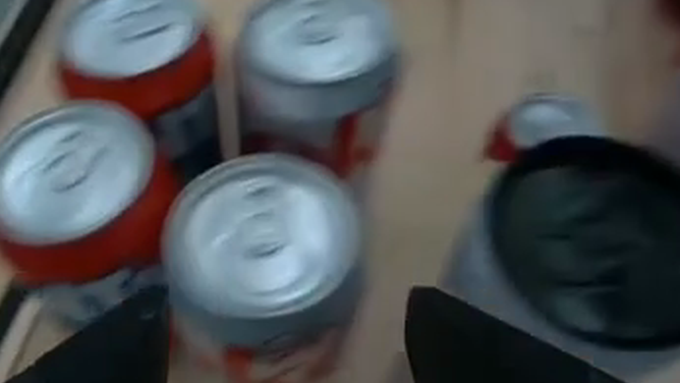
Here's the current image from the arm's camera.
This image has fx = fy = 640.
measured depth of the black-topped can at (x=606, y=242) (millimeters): 152
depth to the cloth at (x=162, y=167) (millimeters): no cloth visible
